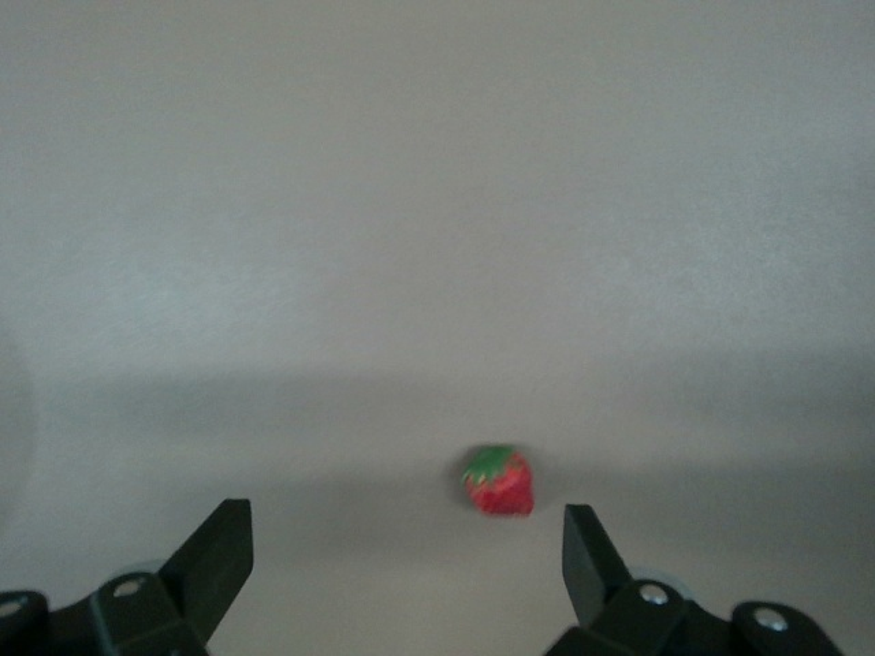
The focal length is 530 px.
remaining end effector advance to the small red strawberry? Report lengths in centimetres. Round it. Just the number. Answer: 7
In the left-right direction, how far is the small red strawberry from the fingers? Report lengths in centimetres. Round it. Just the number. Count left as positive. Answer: -3
